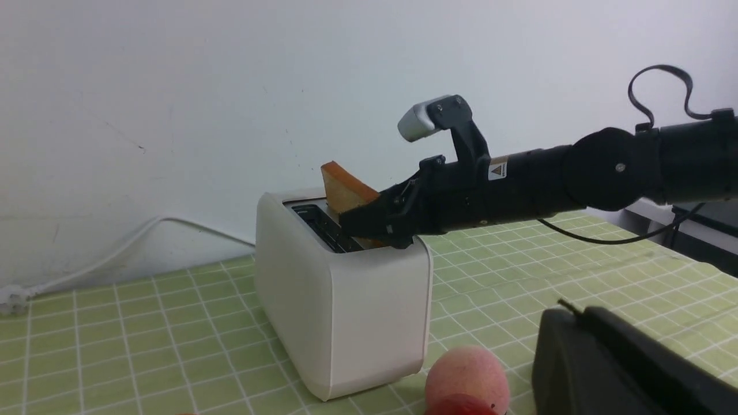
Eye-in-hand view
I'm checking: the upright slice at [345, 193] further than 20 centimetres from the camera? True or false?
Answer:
true
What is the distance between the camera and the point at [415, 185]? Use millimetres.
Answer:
The point at [415, 185] has a depth from the camera of 461 millimetres.
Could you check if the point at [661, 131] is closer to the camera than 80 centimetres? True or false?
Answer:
true
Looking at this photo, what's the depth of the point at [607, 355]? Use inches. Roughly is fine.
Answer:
The camera is separated from the point at [607, 355] by 4 inches.
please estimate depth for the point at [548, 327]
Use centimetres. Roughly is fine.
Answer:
Along the camera's viewing axis, the point at [548, 327] is 11 centimetres out.
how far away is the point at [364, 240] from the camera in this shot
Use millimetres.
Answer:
From the lens, the point at [364, 240] is about 508 millimetres away.
